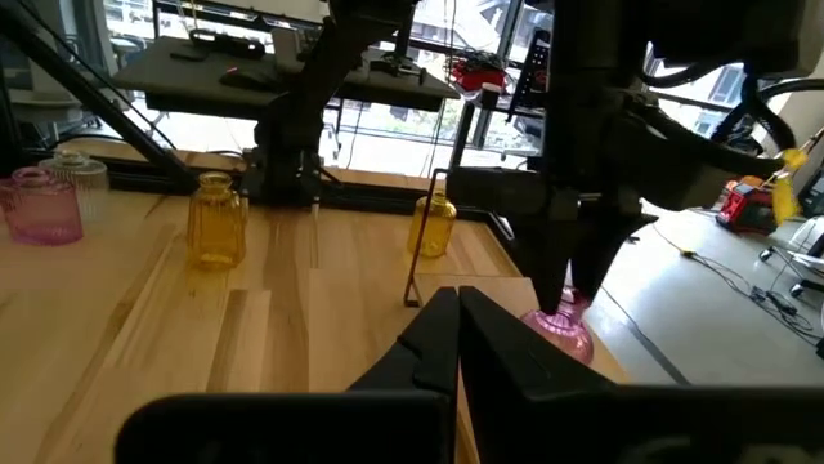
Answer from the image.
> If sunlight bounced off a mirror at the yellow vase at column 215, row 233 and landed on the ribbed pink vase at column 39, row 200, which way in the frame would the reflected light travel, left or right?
left
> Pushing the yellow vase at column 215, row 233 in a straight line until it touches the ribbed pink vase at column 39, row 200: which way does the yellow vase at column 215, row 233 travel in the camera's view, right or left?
left
